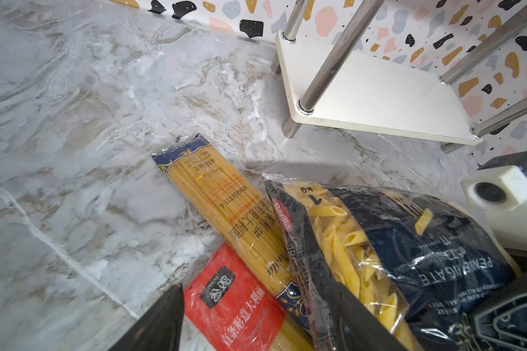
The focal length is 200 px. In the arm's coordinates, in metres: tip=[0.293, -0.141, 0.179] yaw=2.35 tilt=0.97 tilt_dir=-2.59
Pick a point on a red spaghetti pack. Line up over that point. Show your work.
Red spaghetti pack: at (233, 300)
Going straight down, the gripper lands at: (216, 295)
Error right in the image ≈ 0.017 m
Error up in the image ≈ -0.004 m
Image right, in the arm's axes = (cos(yaw), sin(yaw)) = (cos(2.35), sin(2.35)) = (-0.703, 0.711)
Image up, in the arm's axes = (-sin(yaw), cos(yaw)) = (-0.711, -0.703)
Move = error right × image right + error up × image up = 0.017 × (-0.703, 0.711) + (-0.004) × (-0.711, -0.703) = (-0.009, 0.015) m
Goal = tip + move = (0.293, -0.141) + (-0.009, 0.015) = (0.284, -0.126) m
Length of the move = √((-0.009)² + 0.015²) = 0.017 m
Lined up to begin with (within 0.02 m)? 0.017 < 0.02, so yes
